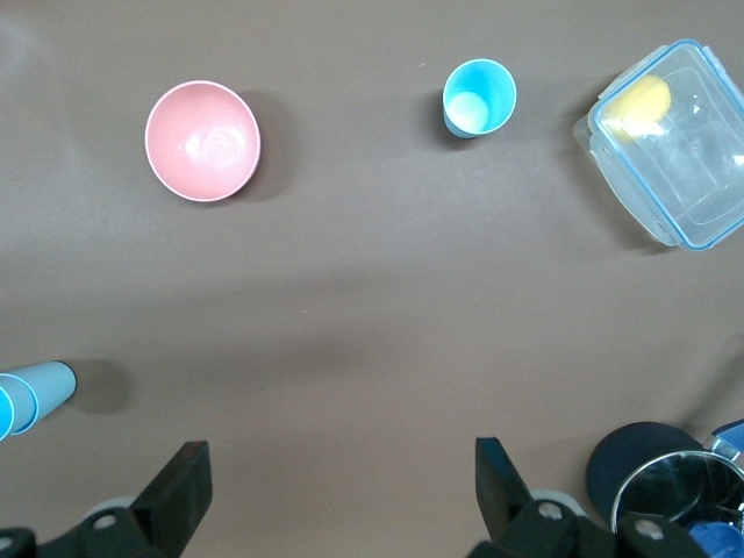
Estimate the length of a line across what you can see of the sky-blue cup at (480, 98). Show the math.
True span ≈ 9.0 cm
Opposite edges: (480, 59), (480, 135)
Apparent span = 135 - 59 = 76 px
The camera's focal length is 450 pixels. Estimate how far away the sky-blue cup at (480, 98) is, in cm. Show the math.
Distance = focal length · true span / apparent span = 450 · 9.0 / 76 = 53.3 cm
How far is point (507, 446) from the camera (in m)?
0.60
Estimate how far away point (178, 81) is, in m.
0.55
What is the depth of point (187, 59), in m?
0.55
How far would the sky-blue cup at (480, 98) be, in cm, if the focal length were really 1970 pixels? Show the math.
Distance = focal length · true span / apparent span = 1970 · 9.0 / 76 = 233.3 cm
